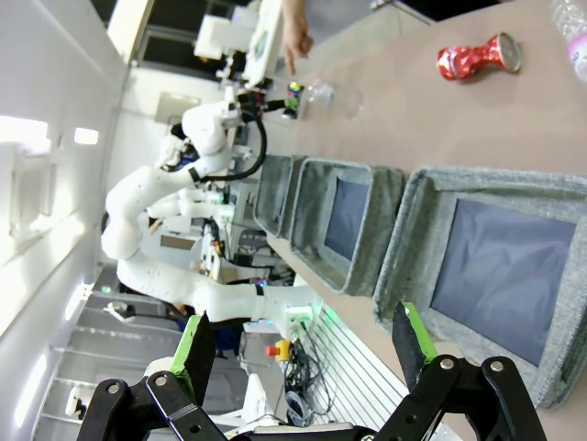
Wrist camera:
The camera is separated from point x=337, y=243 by 73cm.
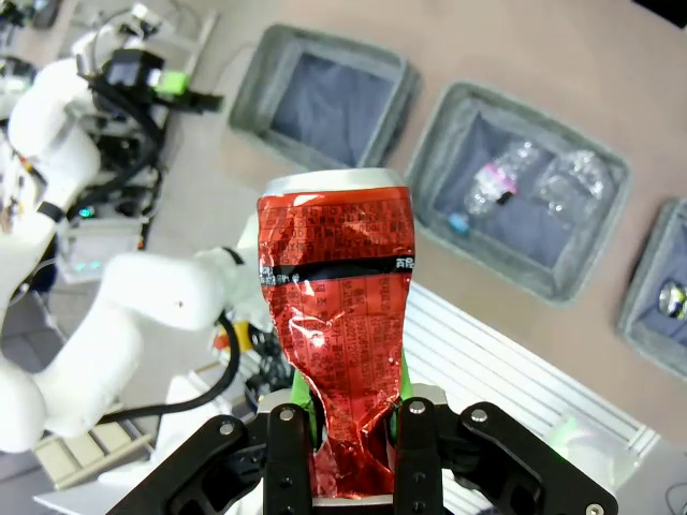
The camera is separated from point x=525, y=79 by 51cm.
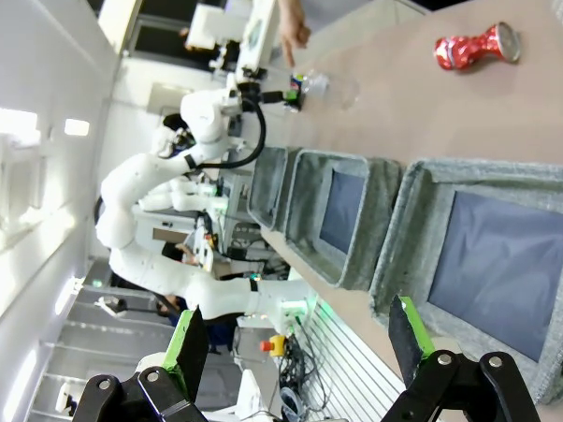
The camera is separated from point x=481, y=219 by 37cm.
